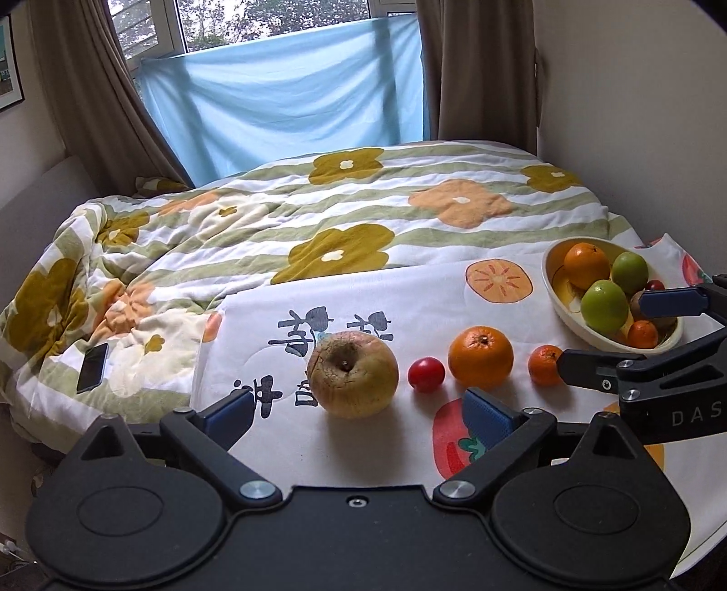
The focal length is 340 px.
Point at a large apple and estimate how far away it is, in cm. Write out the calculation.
Location: (352, 372)
Edges: (310, 385), (396, 363)
Span in pixels = √((396 - 310)² + (385 - 363)²) = 89 px
Real span ≈ 6.9 cm
Distance = focal length · real span / span in pixels = 340 · 6.9 / 89 = 26.4 cm
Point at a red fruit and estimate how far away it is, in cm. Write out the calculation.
Location: (425, 376)
Edges: (413, 387), (439, 361)
Span in pixels = √((439 - 413)² + (387 - 361)²) = 37 px
Real span ≈ 3.2 cm
Distance = focal length · real span / span in pixels = 340 · 3.2 / 37 = 29.4 cm
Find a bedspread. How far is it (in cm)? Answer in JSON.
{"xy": [137, 276], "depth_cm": 86.5}
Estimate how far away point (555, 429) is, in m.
0.09
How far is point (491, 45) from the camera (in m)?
1.01
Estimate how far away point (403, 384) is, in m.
0.30
